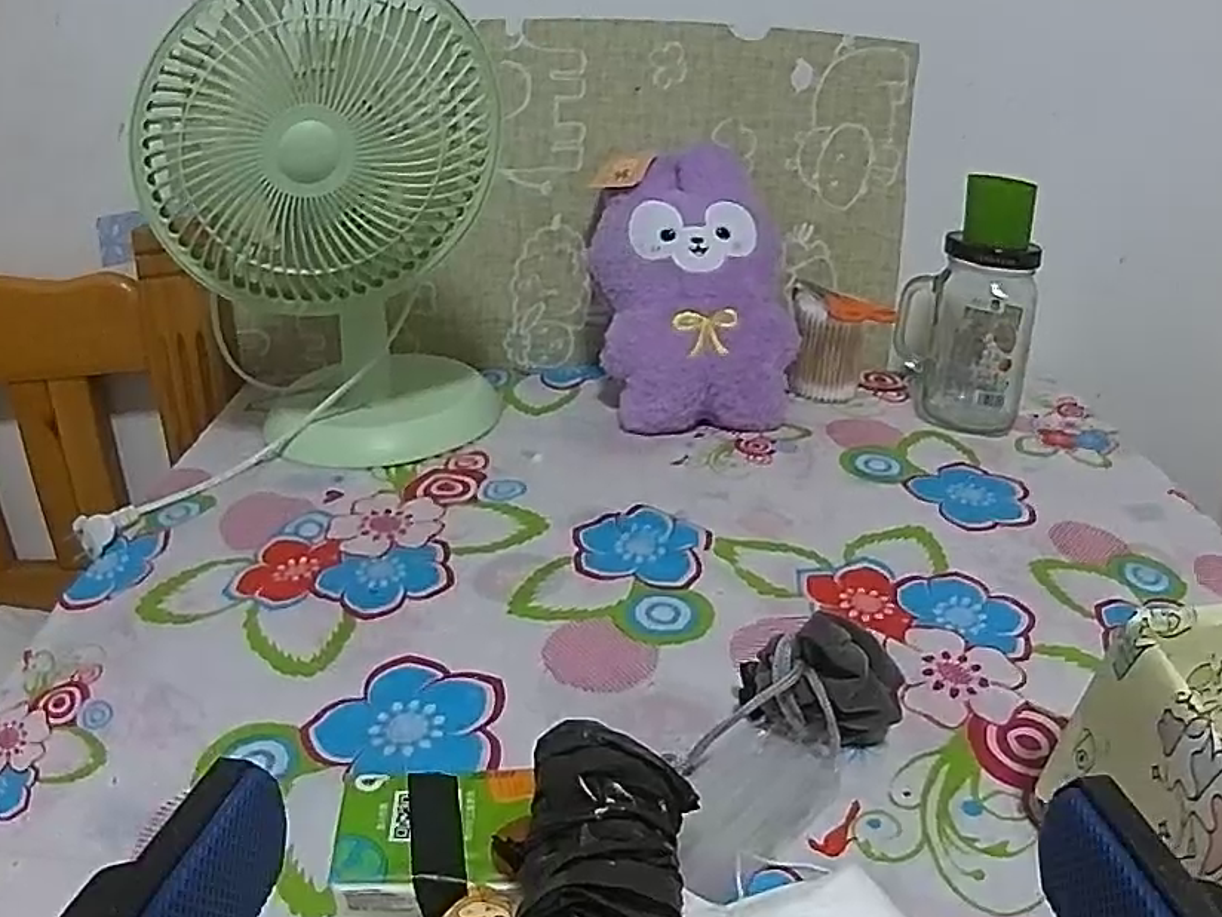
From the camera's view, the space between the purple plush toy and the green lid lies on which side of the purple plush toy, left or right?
right
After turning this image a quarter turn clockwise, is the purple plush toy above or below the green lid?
above
